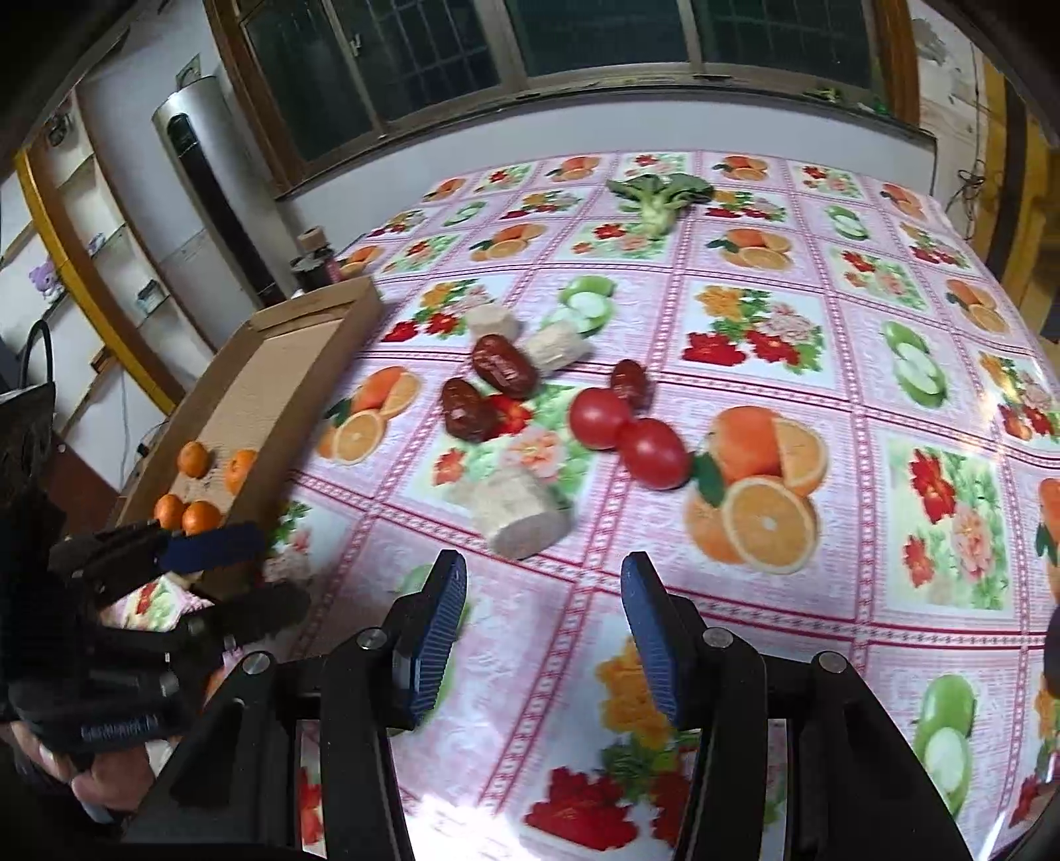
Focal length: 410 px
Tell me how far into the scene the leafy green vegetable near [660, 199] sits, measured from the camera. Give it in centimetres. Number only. 33.3
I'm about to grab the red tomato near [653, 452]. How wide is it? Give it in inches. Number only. 1.0
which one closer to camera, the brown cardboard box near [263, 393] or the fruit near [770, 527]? fruit
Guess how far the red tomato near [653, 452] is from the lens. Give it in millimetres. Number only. 167
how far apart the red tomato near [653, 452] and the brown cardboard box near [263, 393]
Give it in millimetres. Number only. 352
